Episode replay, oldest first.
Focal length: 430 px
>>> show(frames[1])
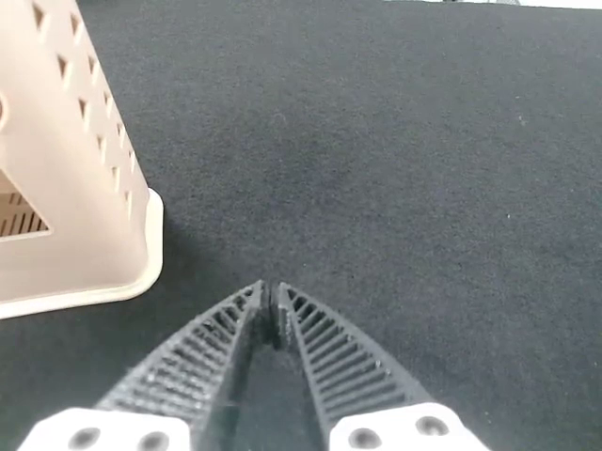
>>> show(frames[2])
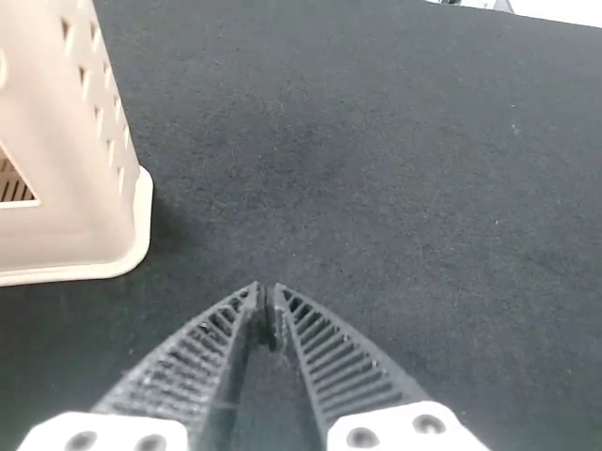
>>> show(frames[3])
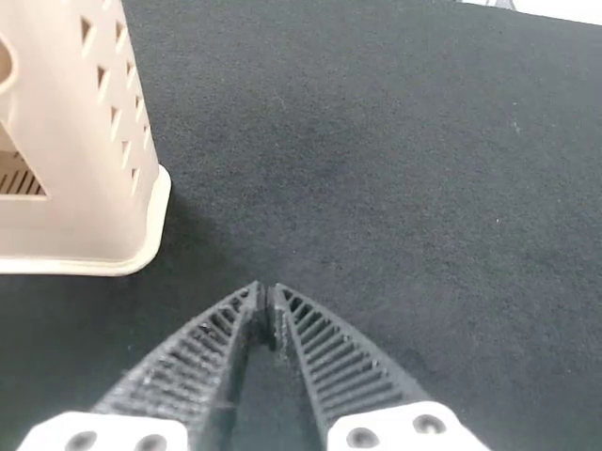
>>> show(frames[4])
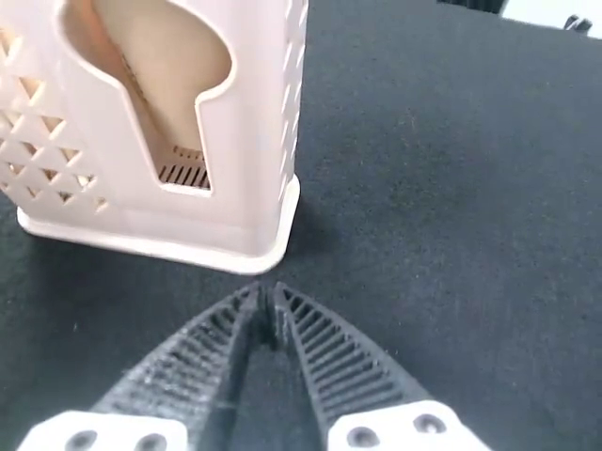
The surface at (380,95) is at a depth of 29 cm.
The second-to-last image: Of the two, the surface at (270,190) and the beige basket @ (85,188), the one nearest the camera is the beige basket @ (85,188).
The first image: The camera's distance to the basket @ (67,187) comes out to 14 cm.
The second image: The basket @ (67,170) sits 14 cm from the camera.
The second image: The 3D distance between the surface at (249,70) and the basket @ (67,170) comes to 19 cm.
